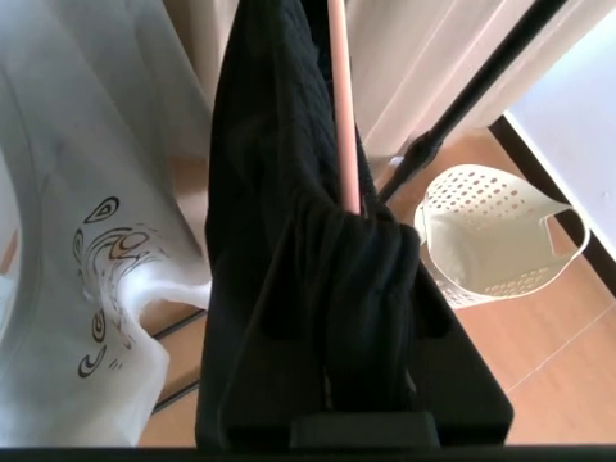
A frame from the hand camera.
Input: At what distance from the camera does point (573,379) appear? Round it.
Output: roughly 139 centimetres
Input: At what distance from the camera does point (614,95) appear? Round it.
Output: roughly 123 centimetres
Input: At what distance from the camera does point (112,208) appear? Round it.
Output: roughly 34 centimetres
